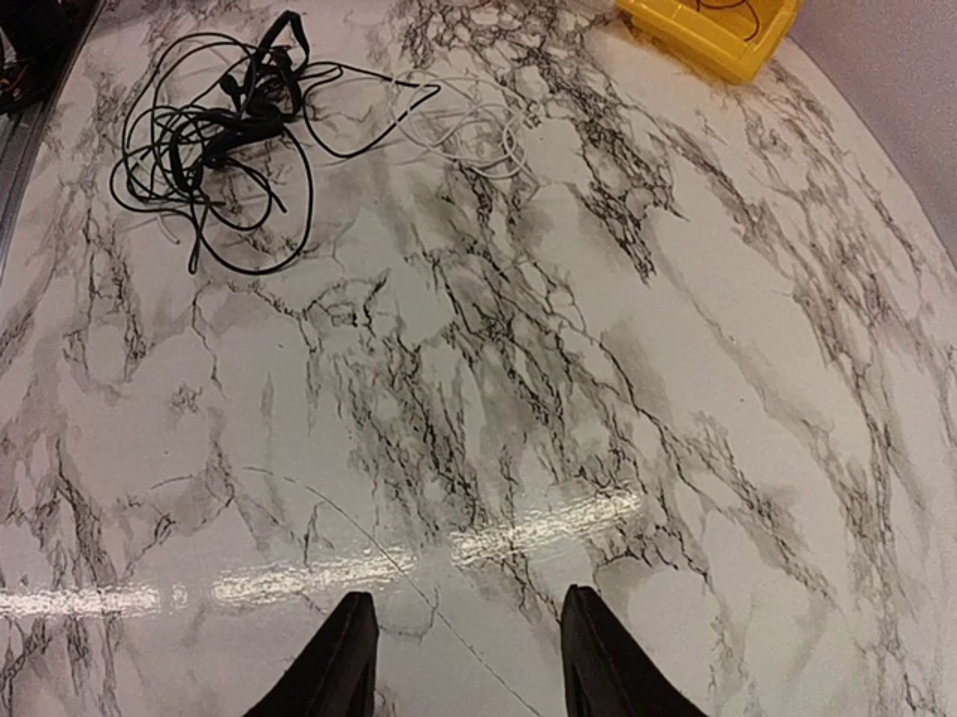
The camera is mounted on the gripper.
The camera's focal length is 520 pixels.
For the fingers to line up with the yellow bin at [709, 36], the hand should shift 7.2 inches to the right.
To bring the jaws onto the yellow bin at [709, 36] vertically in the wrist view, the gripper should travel 6.6 inches up.
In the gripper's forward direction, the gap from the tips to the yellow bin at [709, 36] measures 12.5 inches.
